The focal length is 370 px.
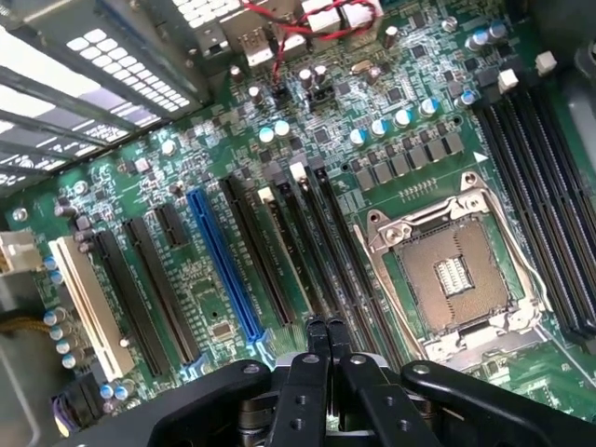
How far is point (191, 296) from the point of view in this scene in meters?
0.216

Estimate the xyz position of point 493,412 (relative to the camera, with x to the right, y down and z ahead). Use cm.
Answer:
(4.5, 4.3, 8.4)

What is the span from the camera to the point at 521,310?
20.0 centimetres

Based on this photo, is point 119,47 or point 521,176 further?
point 521,176

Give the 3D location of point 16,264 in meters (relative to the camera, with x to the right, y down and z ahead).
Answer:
(-0.154, 0.020, 0.199)

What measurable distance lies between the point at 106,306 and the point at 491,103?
23.8cm

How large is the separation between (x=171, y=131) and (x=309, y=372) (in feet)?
0.539

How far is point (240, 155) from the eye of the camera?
209mm

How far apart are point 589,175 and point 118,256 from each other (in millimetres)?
267

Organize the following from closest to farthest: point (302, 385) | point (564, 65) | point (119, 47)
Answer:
point (302, 385) < point (119, 47) < point (564, 65)

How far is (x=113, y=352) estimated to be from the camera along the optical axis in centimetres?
20.4

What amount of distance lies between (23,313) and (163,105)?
14.5 centimetres

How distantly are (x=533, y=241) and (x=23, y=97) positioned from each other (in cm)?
24.4

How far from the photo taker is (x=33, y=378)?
0.666 ft

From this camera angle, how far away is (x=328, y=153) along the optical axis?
0.676 ft

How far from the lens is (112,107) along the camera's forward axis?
0.170 m

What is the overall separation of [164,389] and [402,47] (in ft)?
0.793

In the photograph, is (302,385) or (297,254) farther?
(297,254)

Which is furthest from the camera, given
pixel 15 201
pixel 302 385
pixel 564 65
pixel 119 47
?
pixel 15 201

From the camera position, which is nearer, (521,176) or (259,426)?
(259,426)

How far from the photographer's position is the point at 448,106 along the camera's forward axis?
20.1cm

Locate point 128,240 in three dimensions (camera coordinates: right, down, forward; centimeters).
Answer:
(-10.0, 0.8, 21.6)

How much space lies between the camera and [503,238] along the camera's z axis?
202 mm
